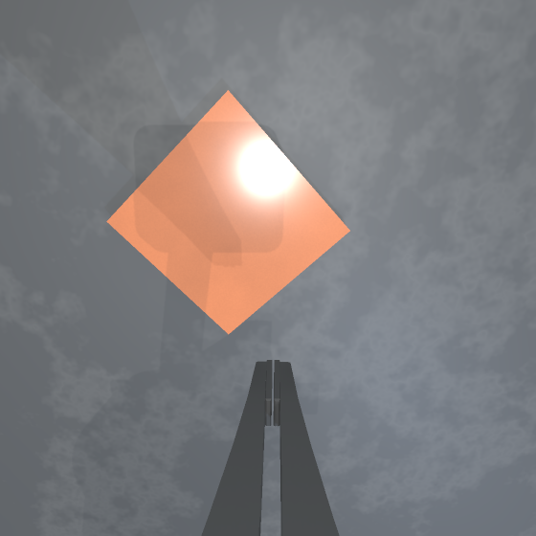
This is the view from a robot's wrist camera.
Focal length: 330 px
[request] What's the spacing between the jaw tips and the tile, in cm?
[reply] about 6.8 centimetres
[request] Approach-axis distance from fingertips to the point at 322,454, please. I need it in cm.
[reply] about 4.6 centimetres
[request] Looking at this frame, should the TCP go left to align with the point at 81,516? Yes or no?
[reply] yes
[request] Does the end effector have to travel left to line up with the point at 2,513? Yes or no?
[reply] yes
[request] Shift needed to aim at the point at 322,454, excluding any forward motion, in cm?
[reply] 2.9 centimetres to the right; 9.4 centimetres down
